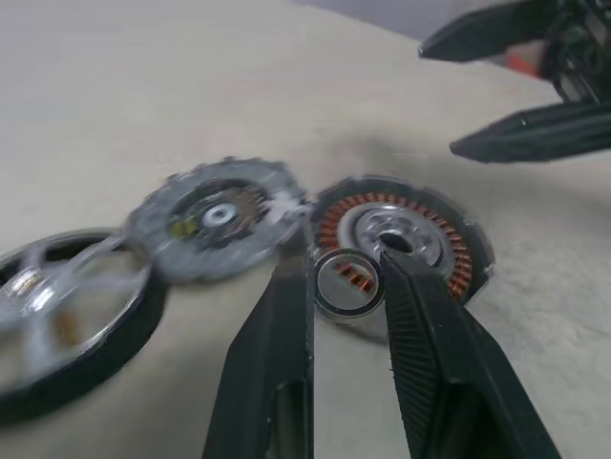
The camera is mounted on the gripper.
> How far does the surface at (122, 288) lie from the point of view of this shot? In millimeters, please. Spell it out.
one hundred fifty-seven millimetres
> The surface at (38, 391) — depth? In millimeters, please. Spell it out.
one hundred twenty-seven millimetres
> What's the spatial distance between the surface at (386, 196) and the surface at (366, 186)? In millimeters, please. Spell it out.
twelve millimetres
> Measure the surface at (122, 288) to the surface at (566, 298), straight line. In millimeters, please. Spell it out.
two hundred thirty-three millimetres
